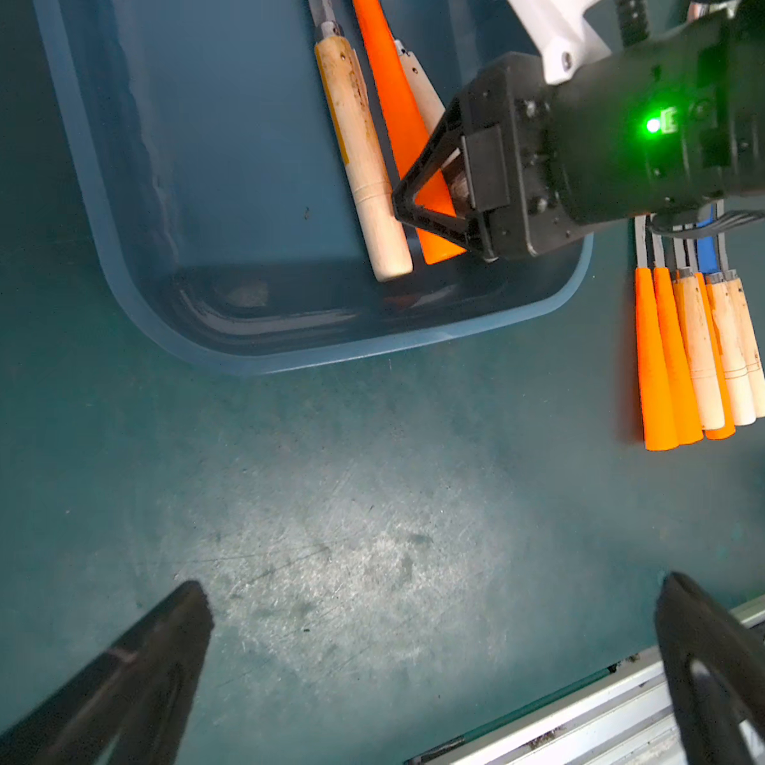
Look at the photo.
From the tips of the fingers, how far is it to the orange-handled sickle at pixel (408, 131) in centimetres? 24.6
